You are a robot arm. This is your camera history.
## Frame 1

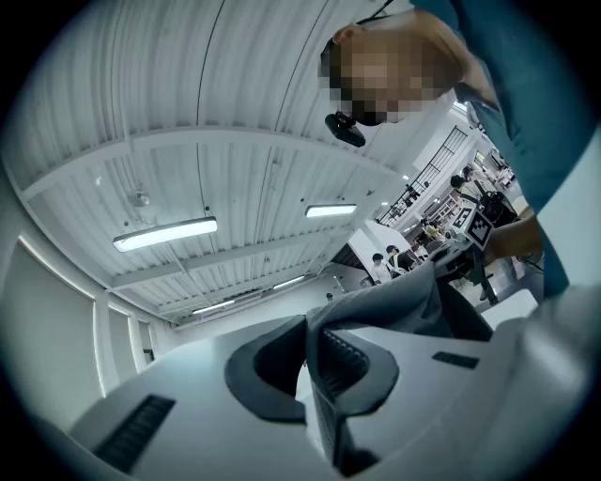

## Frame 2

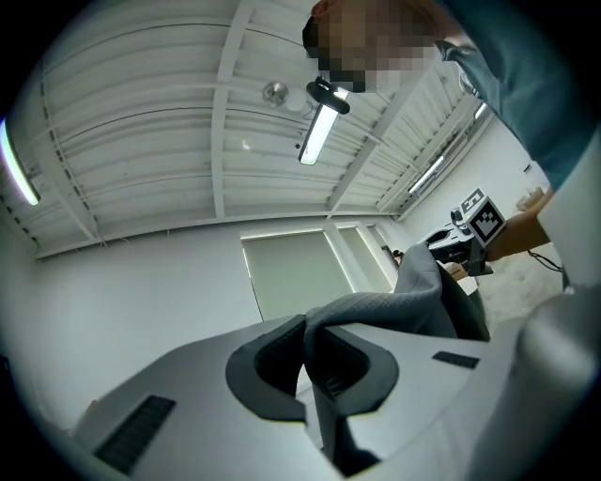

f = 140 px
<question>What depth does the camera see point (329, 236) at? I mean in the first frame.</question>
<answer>3.50 m</answer>
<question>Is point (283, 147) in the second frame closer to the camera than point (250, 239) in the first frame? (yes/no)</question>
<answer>Yes</answer>
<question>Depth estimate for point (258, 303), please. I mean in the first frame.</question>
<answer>4.35 m</answer>
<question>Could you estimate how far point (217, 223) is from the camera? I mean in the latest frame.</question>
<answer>1.72 m</answer>
